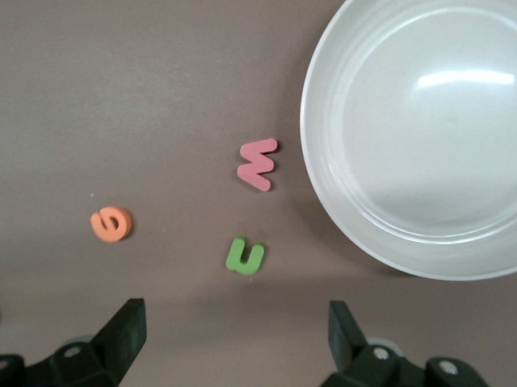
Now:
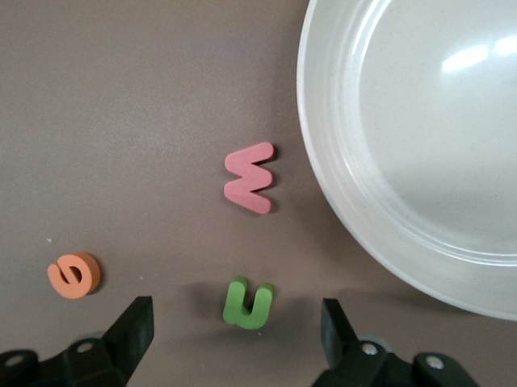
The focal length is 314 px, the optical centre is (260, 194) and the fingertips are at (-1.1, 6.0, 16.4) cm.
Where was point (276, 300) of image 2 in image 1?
[267, 255]
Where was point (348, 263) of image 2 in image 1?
[321, 231]
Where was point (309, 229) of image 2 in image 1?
[296, 205]
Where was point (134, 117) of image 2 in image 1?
[171, 106]
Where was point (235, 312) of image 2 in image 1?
[235, 261]
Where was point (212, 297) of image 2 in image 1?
[218, 248]
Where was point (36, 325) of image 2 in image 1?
[76, 261]
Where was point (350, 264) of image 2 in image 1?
[323, 232]
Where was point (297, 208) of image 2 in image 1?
[289, 189]
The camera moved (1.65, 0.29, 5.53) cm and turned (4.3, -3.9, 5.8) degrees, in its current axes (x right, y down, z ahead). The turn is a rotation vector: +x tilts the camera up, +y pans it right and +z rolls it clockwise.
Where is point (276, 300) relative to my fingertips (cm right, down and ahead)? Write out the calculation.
In image 1: (267, 255)
Lens distortion: small
Without the rotation = (267, 255) rotated by (-4.3, 3.9, -5.8) degrees = (296, 278)
Disparity in y = 278 - 300 = -22 px
Pixels from centre = 278 - 194 = 84 px
Depth = (focal length * move down - pixels from centre * move ahead) / disparity = (314 * 0.29 - 84 * 5.53) / (-22) = (91.06 - 464.52) / (-22) = -373.46 / (-22) = 17.0 cm
Right of the camera = (x - centre x) * depth / focal length = (276 - 260) * 17.0 / 314 = 0.9 cm
Down from the camera = (y - centre y) * depth / focal length = (300 - 194) * 17.0 / 314 = 5.7 cm
Offset = (right, down, depth) - fingertips = (0.9, 5.7, 17.0) - (-1.1, 6.0, 16.4) = (2.0, -0.3, 0.6) cm
Is that point where the fingertips would close? maybe
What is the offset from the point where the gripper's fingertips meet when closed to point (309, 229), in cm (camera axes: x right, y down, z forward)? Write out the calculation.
In image 1: (296, 205)
Lens distortion: small
Without the rotation = (296, 205) rotated by (-4.3, 3.9, -5.8) degrees = (320, 224)
Disparity in x = 320 - 309 = 11 px
Pixels from centre = 320 - 260 = 60 px
Depth = (focal length * move right - pixels from centre * move ahead) / disparity = (314 * 1.65 - 60 * 5.53) / 11 = (518.1 - 331.8) / 11 = 186.3 / 11 = 16.9 cm
Right of the camera = (x - centre x) * depth / focal length = (309 - 260) * 16.9 / 314 = 2.6 cm
Down from the camera = (y - centre y) * depth / focal length = (229 - 194) * 16.9 / 314 = 1.9 cm
Offset = (right, down, depth) - fingertips = (2.6, 1.9, 16.9) - (-1.1, 6.0, 16.4) = (3.7, -4.1, 0.5) cm
Is that point where the fingertips would close? no
